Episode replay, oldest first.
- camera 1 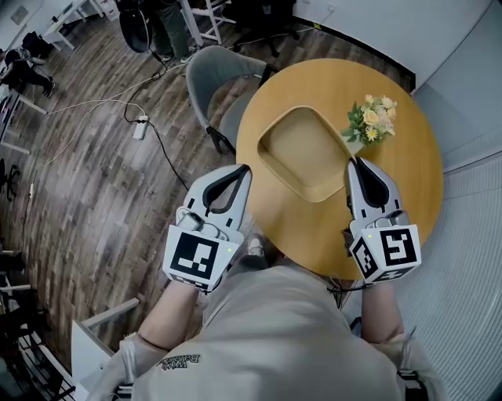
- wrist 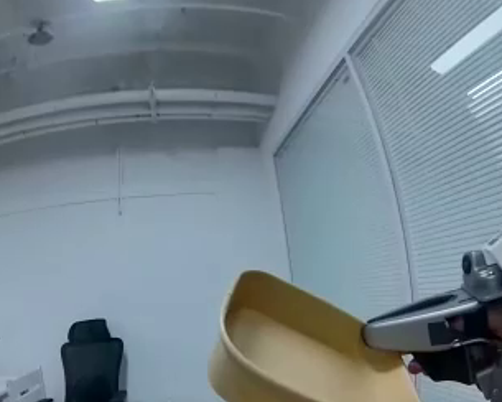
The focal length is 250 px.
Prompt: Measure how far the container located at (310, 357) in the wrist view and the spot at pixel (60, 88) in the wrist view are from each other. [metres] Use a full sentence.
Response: The 3D distance between the container located at (310, 357) in the wrist view and the spot at pixel (60, 88) in the wrist view comes to 2.94 metres.

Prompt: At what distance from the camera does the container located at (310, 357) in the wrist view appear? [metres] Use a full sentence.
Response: The distance between the camera and the container located at (310, 357) in the wrist view comes out to 0.19 metres.

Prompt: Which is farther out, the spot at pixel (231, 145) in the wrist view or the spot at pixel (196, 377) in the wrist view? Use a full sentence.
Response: In terms of distance to the camera, between the spot at pixel (231, 145) in the wrist view and the spot at pixel (196, 377) in the wrist view the larger belongs to the spot at pixel (231, 145) in the wrist view.

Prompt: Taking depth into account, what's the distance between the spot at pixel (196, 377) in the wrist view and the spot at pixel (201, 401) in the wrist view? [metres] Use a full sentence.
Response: From the spot at pixel (196, 377) in the wrist view to the spot at pixel (201, 401) in the wrist view it is 0.22 metres.

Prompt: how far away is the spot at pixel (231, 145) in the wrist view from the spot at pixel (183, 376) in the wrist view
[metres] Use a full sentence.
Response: The real-world distance between the spot at pixel (183, 376) in the wrist view and the spot at pixel (231, 145) in the wrist view is approximately 2.19 metres.

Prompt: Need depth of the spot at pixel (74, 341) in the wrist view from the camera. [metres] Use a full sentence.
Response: The range from the camera to the spot at pixel (74, 341) in the wrist view is 1.40 metres.

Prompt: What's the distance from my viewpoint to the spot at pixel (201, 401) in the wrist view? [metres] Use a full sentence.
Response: The depth of the spot at pixel (201, 401) in the wrist view is 1.54 metres.

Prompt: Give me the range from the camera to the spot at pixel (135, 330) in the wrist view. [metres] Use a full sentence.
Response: The estimated depth of the spot at pixel (135, 330) in the wrist view from the camera is 1.66 metres.

